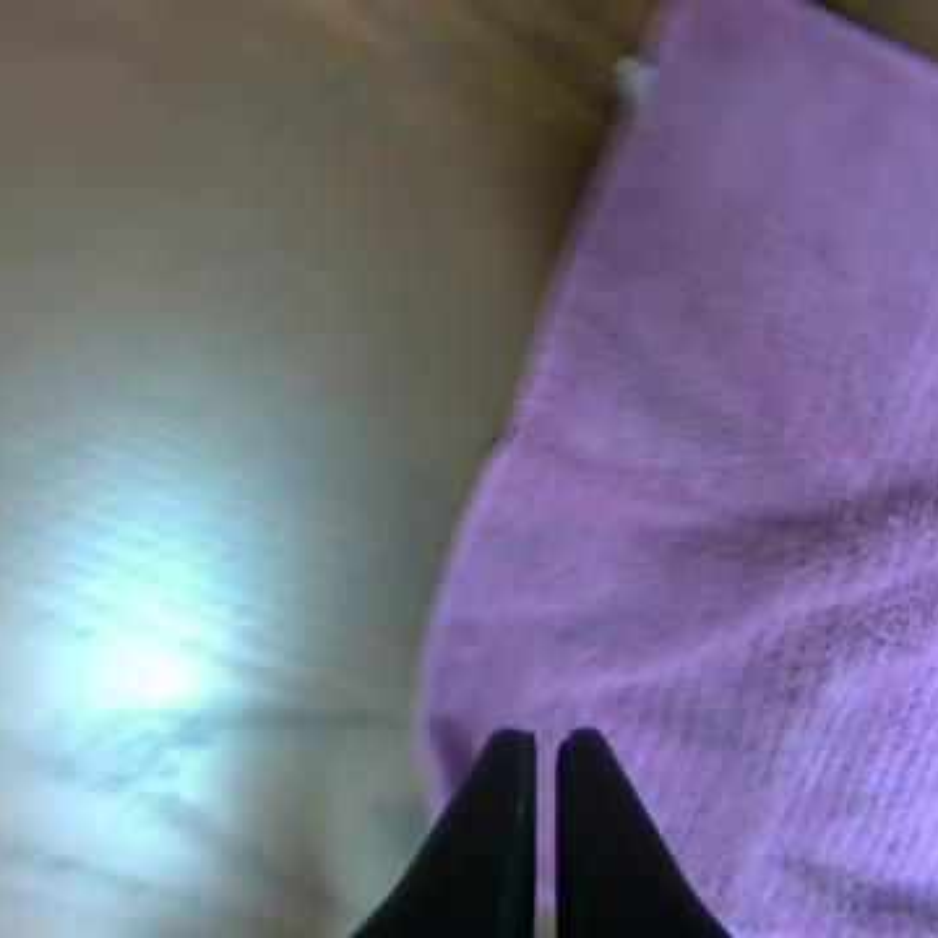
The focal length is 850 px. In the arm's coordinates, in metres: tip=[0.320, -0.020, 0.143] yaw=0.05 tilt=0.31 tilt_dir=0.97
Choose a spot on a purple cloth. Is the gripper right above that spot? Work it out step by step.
Purple cloth: pixel (913, 517)
Going straight down, the gripper lands at: (436, 473)
Error right in the image ≈ 0.154 m
Error up in the image ≈ -0.019 m
Image right, in the arm's axes = (cos(yaw), sin(yaw)) = (cos(0.05), sin(0.05)) = (0.999, 0.050)
Image up, in the arm's axes = (-sin(yaw), cos(yaw)) = (-0.050, 0.999)
Move = error right · image right + error up · image up = 0.154 · (0.999, 0.050) + (-0.019) · (-0.050, 0.999) = (0.155, -0.011) m
Target = tip + move = (0.320, -0.020) + (0.155, -0.011) = (0.475, -0.031) m
Distance to move = √(0.155² + (-0.011)²) = 0.155 m
Lined up (within 0.02 m)? 0.155 ≥ 0.02, so no
